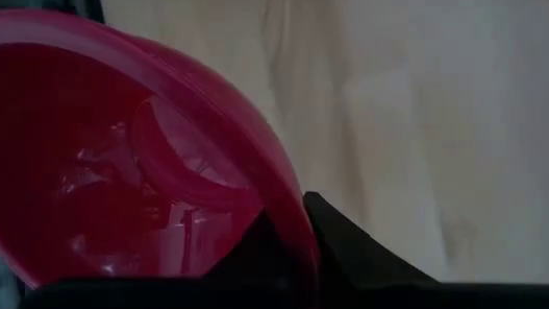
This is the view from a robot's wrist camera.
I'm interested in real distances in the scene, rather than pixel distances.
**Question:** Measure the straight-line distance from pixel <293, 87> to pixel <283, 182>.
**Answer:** approximately 17.7 cm

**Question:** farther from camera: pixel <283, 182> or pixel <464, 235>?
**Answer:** pixel <464, 235>

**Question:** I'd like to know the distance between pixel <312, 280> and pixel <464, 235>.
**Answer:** approximately 17.2 cm

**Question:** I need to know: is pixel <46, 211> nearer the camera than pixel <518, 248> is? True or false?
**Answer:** true

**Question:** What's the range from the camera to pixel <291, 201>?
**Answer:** approximately 7.2 cm

